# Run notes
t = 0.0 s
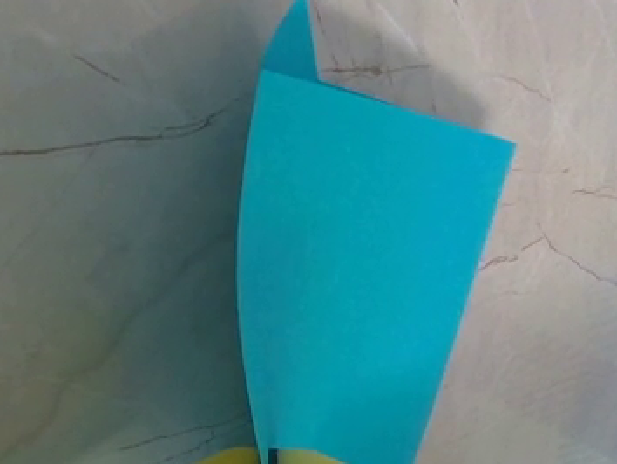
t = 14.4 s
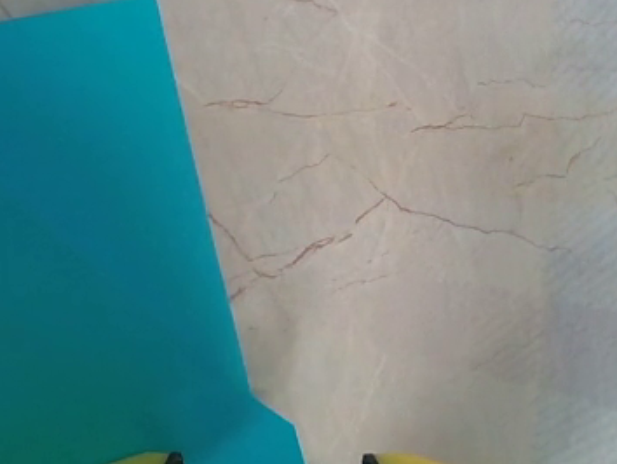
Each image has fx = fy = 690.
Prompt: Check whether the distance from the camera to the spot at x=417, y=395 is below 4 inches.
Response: no

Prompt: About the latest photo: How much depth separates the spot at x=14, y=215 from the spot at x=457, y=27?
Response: 2.8 inches

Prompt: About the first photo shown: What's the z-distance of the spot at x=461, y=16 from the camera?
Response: 5.2 inches

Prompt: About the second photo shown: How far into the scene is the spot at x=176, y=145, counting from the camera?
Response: 3.6 inches

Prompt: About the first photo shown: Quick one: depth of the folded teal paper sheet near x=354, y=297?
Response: 4.9 inches

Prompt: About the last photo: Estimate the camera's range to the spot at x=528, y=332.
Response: 7.6 inches

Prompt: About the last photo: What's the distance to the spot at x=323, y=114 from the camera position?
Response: 4.5 inches

